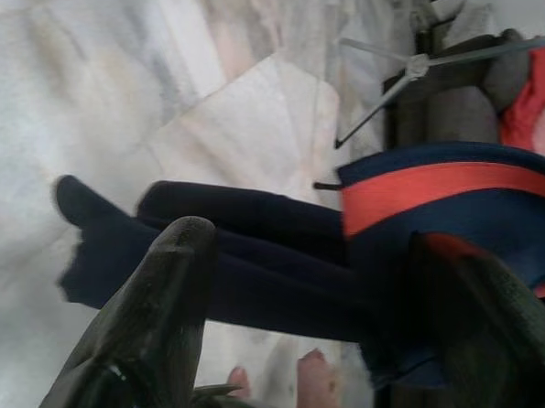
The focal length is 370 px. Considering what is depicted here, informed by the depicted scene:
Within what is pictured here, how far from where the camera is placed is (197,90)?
852 mm

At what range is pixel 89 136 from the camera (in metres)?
0.666

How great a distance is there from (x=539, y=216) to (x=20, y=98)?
70.1 centimetres

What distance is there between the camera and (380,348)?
3.88 inches

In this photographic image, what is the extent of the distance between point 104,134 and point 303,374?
2.307 feet

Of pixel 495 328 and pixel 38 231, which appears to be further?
pixel 38 231

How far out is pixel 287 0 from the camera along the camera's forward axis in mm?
1127

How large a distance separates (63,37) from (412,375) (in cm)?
75.0

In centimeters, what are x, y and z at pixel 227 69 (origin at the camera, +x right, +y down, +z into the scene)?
(-11.2, -33.7, 91.8)

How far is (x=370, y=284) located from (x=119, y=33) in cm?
78.3

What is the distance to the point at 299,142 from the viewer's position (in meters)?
1.138

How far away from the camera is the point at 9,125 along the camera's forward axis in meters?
0.580

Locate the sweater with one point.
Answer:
(259, 265)

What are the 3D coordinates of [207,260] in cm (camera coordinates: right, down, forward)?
(-1.5, 1.3, 8.6)

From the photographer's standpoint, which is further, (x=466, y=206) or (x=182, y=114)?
(x=182, y=114)

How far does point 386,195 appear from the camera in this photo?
0.101m

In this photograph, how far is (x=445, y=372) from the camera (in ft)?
0.261

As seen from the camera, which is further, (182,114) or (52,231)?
(182,114)
